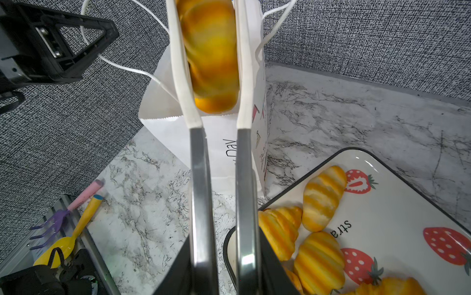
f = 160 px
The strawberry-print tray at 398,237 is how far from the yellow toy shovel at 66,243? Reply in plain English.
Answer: roughly 734 mm
